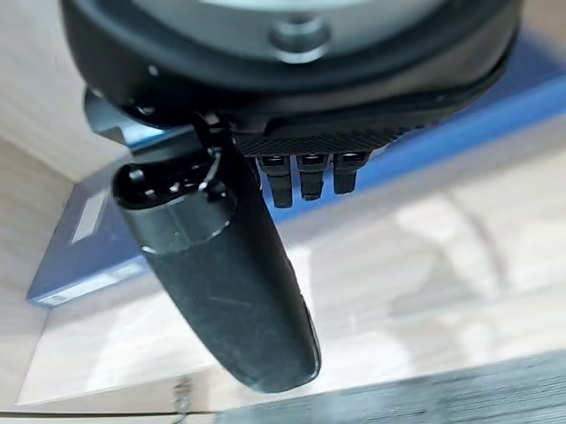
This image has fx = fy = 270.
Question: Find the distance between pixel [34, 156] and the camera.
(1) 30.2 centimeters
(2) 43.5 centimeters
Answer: 2

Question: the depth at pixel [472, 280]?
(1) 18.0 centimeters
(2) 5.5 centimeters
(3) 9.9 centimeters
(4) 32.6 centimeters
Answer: 1

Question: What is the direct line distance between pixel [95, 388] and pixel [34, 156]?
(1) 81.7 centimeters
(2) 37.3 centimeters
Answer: 2

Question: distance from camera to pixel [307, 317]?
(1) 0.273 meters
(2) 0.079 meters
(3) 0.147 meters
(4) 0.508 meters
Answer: 2

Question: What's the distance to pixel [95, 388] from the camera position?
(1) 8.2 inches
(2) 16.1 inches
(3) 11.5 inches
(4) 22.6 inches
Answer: 3

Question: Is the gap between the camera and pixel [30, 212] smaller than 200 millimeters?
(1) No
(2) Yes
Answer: 1

